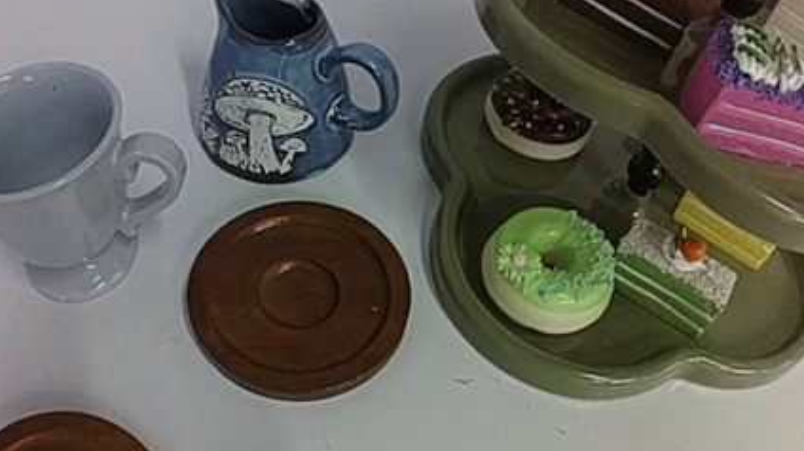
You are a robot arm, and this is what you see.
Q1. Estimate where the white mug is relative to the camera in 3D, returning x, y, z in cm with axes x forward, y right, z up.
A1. (28.7, -18.0, 2.3)

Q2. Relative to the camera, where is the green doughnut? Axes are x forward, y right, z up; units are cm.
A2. (32.2, 7.9, -3.1)

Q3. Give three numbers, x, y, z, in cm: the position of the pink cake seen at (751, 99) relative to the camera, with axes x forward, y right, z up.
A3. (20.9, 12.9, 3.7)

